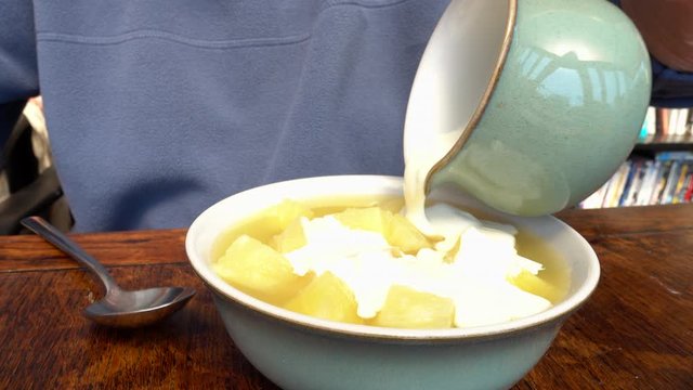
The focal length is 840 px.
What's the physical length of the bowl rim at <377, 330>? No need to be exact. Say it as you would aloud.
One hundred fifty millimetres.

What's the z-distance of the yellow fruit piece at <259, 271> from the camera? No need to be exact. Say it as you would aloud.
Three hundred sixty-three millimetres.

